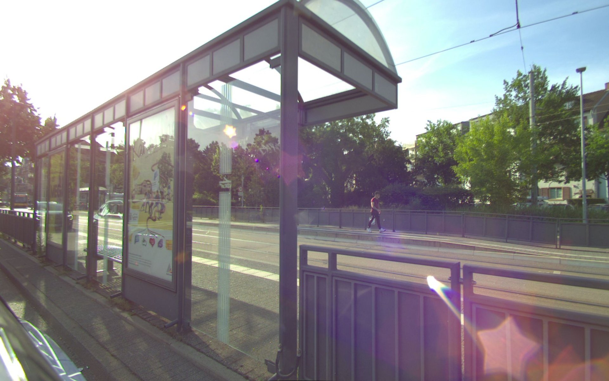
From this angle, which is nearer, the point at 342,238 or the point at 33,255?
the point at 33,255

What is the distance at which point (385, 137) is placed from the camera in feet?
138

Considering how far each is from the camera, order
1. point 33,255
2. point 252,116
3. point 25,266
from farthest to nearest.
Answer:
point 33,255
point 25,266
point 252,116

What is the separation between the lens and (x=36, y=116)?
13171mm

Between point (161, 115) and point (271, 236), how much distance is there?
1179cm

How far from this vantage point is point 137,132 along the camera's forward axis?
3701 mm

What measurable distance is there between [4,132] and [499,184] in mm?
26346

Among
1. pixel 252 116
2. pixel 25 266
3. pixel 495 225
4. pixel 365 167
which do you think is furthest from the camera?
pixel 365 167

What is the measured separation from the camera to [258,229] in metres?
15.7

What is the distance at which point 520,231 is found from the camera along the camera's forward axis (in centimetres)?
1100

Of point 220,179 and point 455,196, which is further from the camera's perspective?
point 455,196

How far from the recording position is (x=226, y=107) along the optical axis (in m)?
2.61

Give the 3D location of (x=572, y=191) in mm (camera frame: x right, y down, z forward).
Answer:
(34853, 269, 40497)

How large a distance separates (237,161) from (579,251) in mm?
11488

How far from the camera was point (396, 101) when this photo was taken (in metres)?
3.40

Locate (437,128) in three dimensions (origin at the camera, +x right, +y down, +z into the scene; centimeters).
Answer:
(1385, -589, 3172)

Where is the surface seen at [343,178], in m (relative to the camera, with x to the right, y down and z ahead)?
(4.46, -1.06, 32.46)

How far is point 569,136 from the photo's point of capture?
3432 cm

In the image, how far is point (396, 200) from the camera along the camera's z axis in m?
25.9

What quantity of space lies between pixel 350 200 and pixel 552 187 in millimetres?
30767

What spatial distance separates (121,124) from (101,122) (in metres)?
0.81

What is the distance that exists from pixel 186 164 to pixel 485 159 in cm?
2328

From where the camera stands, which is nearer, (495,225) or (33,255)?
(33,255)
